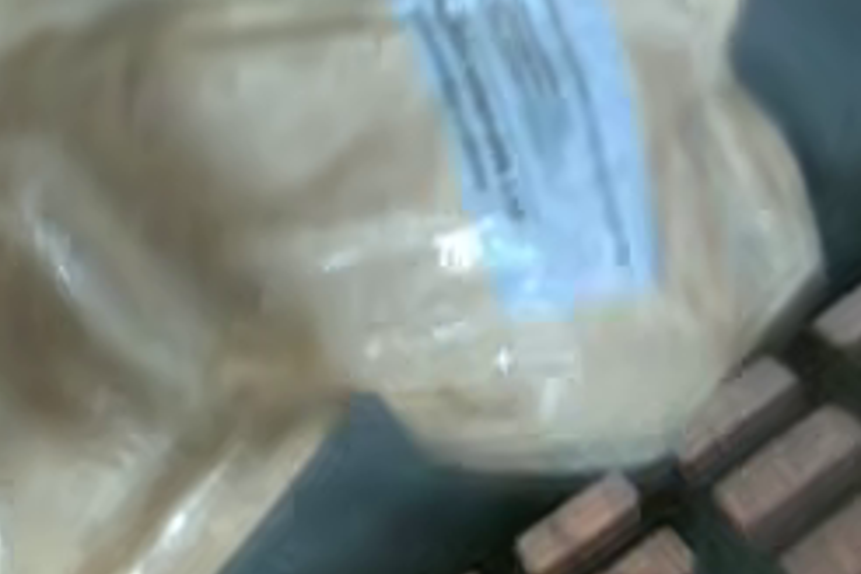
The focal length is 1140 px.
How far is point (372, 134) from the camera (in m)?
0.18
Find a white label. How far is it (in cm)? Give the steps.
Position in the image: (523, 57)
Edge pixels: (444, 113), (617, 45)
Span in the image = sqrt((617 - 444)^2 + (113 - 45)^2) = 186 px
Actual span: about 3.1 cm
Depth = focal length * actual span / span in the image = 1140 * 3.1 / 186 = 19.0 cm
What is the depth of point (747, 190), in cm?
20.2
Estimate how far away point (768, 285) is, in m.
0.20
